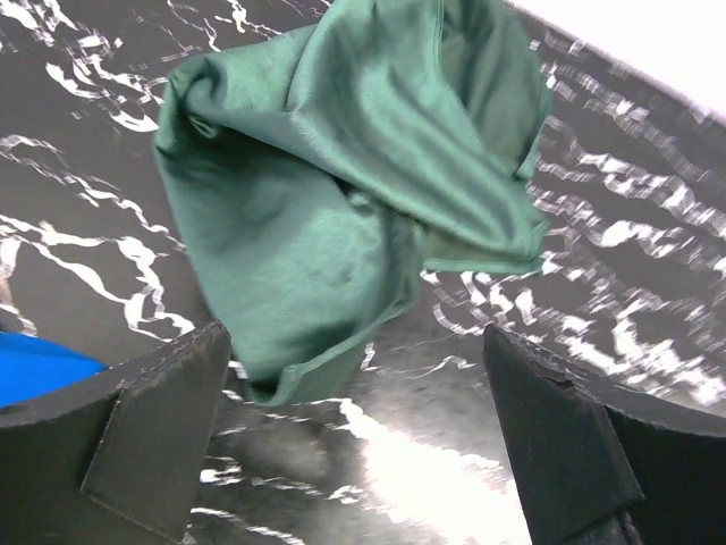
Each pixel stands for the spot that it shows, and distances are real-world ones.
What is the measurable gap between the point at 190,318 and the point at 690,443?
238mm

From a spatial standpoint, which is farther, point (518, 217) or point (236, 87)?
point (518, 217)

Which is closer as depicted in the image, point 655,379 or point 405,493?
point 405,493

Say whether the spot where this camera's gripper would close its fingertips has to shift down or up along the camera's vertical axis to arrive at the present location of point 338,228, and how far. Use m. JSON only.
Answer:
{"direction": "up", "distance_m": 0.046}

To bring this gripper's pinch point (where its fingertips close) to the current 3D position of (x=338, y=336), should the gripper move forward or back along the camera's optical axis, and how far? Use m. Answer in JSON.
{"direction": "forward", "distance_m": 0.093}

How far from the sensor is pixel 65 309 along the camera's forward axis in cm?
23.7

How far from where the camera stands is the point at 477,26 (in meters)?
0.343

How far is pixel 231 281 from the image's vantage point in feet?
0.743

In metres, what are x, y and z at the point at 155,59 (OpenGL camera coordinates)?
(-0.142, 0.148, -0.298)

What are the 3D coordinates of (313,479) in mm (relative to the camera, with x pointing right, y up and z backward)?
(-27, -109, -237)

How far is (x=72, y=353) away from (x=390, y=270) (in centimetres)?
17.5

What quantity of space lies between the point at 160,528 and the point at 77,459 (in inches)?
1.58

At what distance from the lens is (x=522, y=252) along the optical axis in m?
0.292

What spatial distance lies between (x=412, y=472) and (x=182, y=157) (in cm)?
22.6

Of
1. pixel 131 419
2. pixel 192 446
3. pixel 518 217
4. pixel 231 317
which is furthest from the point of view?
pixel 518 217

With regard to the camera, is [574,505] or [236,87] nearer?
[574,505]

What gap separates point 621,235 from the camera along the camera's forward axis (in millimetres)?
333

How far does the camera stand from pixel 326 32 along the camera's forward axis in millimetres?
282

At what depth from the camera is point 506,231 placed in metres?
0.286

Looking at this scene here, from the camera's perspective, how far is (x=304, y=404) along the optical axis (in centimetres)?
24.8

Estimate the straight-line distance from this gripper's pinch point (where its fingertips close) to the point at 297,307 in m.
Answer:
0.089

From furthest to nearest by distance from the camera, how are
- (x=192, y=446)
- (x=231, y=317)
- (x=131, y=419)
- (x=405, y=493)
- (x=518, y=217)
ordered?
(x=518, y=217)
(x=405, y=493)
(x=231, y=317)
(x=192, y=446)
(x=131, y=419)

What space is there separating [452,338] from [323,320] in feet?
0.291

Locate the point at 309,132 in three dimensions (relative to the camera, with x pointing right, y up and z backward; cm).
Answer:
(-3.1, 8.0, -24.3)

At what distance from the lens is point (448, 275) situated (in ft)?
0.960

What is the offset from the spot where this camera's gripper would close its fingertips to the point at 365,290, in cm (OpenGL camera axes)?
(0.3, 1.2, -10.3)
